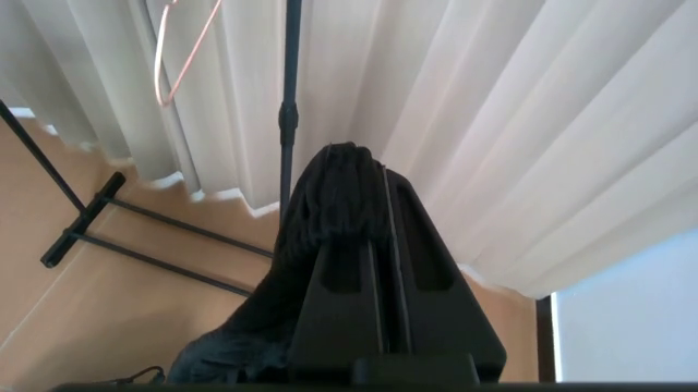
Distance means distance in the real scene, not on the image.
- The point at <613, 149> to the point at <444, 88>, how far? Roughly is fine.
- 0.39 meters
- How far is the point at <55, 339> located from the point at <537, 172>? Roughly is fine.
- 1.46 meters
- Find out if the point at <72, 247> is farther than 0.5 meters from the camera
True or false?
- True
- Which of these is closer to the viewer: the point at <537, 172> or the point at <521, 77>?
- The point at <521, 77>
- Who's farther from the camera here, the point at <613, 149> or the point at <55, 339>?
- The point at <55, 339>
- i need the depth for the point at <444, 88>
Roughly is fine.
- 0.78 meters
